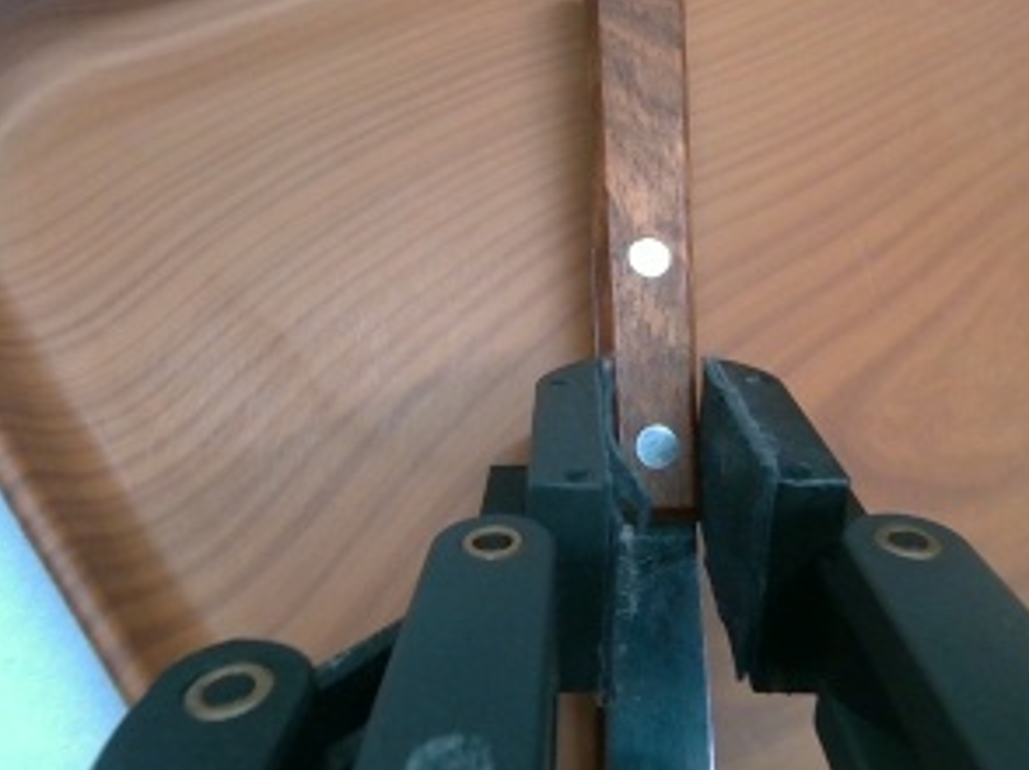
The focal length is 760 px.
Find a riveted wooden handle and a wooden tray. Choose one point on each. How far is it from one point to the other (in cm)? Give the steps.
Riveted wooden handle: pixel (642, 253), depth ≈ 10.1 cm
Wooden tray: pixel (222, 204), depth ≈ 10.8 cm
Gap in the image plane ≈ 6.0 cm
Depth gap = 10.8 - 10.1 = 0.7 cm
Total distance = √(gap in the image plane² + depth gap²) = √(6.0² + 0.7²) = 6.0 cm
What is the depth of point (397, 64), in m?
0.121
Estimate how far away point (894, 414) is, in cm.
13.2
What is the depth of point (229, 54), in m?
0.113
